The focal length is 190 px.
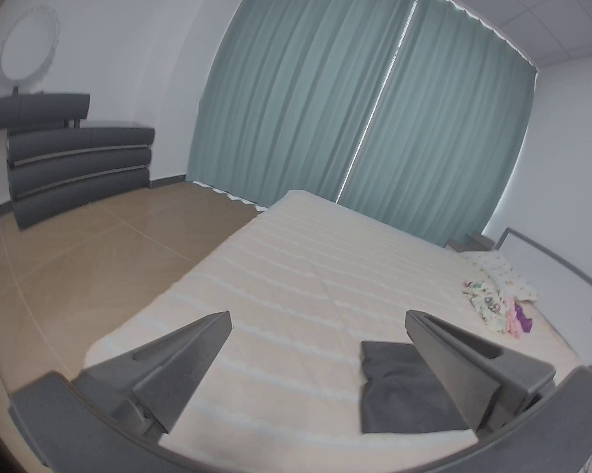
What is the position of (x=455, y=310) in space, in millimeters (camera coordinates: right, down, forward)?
(602, 300, 561)

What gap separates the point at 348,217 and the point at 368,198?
0.65 metres

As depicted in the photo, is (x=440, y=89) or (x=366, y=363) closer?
(x=366, y=363)

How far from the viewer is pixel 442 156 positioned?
4.523 ft

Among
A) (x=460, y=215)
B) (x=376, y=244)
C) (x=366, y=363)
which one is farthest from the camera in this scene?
(x=460, y=215)

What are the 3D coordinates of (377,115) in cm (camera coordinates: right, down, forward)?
(70.2, -106.0, 137.8)

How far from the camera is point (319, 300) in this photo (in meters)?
0.45

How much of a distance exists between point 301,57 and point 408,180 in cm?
153.2

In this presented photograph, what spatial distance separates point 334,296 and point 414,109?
69.87 inches

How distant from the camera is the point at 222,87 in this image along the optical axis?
4.973 ft

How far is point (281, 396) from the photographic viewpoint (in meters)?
0.24

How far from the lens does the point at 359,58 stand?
1.20 meters

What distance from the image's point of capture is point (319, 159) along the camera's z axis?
166.0cm

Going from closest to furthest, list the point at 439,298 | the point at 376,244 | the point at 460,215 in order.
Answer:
the point at 439,298 → the point at 376,244 → the point at 460,215

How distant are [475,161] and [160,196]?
3.00 meters

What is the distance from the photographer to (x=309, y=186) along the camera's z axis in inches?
70.09

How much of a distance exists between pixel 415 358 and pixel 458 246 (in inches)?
78.11

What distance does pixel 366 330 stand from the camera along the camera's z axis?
400mm

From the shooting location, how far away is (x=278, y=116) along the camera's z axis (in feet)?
5.15

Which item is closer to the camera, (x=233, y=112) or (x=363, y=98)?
(x=363, y=98)

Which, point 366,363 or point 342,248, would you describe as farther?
point 342,248

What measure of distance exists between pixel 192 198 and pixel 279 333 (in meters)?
1.74

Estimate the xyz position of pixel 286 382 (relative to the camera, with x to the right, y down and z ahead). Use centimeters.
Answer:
(-1.9, 22.8, 25.8)
